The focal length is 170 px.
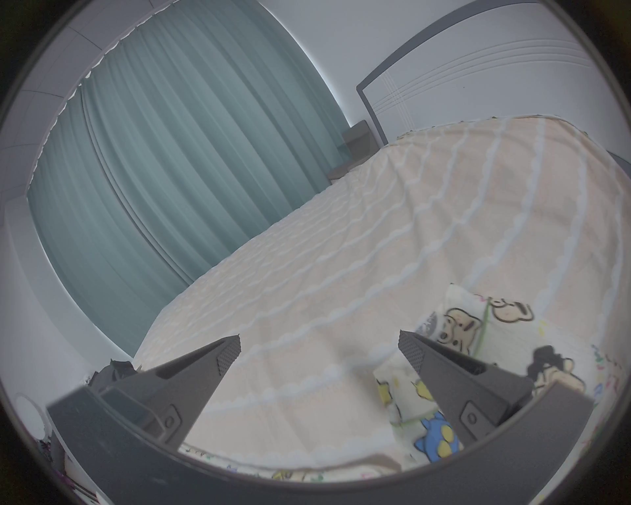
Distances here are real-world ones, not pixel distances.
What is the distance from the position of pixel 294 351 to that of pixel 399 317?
0.139 meters

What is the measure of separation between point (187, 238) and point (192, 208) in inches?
9.13

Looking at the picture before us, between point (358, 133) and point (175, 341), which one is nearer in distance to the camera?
point (175, 341)

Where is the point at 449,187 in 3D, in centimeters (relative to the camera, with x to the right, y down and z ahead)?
(24.4, -11.8, 24.7)

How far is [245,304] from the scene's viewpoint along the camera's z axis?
0.385 metres

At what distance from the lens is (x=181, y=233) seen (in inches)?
42.10

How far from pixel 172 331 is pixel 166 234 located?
34.80 inches

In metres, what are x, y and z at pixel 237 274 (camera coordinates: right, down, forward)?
(-0.290, 0.079, 0.605)

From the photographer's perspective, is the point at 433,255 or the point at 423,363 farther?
the point at 433,255

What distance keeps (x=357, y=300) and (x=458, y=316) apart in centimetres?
12.6

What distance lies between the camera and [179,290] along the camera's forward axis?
1.180 meters

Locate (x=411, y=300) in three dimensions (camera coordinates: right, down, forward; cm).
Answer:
(10.9, 5.4, 17.3)

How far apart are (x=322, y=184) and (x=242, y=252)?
82.8cm

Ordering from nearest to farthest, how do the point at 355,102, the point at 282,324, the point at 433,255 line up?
the point at 433,255 < the point at 282,324 < the point at 355,102

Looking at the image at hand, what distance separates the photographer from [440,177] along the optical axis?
0.875ft

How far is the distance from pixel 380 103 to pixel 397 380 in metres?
1.129

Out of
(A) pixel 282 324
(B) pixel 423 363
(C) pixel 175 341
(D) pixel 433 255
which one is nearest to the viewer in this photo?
(B) pixel 423 363

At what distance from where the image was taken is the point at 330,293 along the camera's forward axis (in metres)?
0.261

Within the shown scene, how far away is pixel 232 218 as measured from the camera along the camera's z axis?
114.8 cm

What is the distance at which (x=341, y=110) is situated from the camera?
1057 millimetres

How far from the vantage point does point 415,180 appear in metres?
0.320

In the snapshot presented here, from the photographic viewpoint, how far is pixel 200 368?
0.052 meters

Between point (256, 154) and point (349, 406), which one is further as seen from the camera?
point (256, 154)
